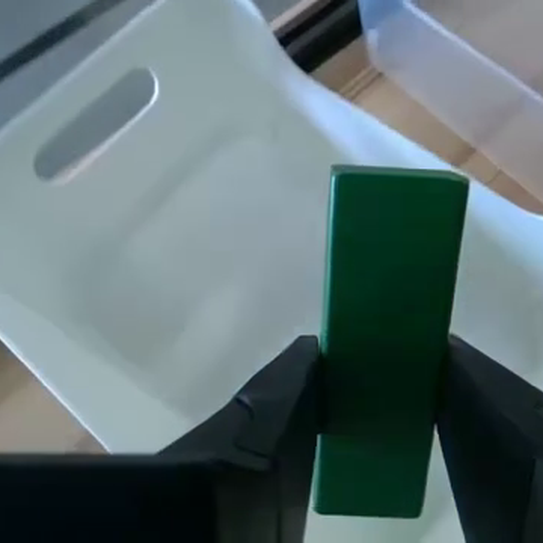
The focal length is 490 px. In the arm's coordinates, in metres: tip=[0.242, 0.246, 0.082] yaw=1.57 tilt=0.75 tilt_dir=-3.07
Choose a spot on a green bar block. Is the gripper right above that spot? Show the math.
Green bar block: pixel (395, 303)
Going straight down, the gripper lands at: (379, 360)
Offset right in the picture ≈ 0.003 m
Offset up in the picture ≈ 0.005 m
Picture right, in the arm's axes = (cos(yaw), sin(yaw)) = (cos(1.57), sin(1.57)) = (0.001, 1.000)
Picture up, in the arm's axes = (-sin(yaw), cos(yaw)) = (-1.000, 0.001)
Move = offset right × picture right + offset up × picture up = 0.003 × (0.001, 1.000) + 0.005 × (-1.000, 0.001) = (-0.005, 0.003) m
Goal = tip + move = (0.242, 0.246) + (-0.005, 0.003) = (0.237, 0.249) m
Length of the move = √((-0.005)² + 0.003²) = 0.006 m
Lined up (within 0.02 m)? 0.006 < 0.02, so yes
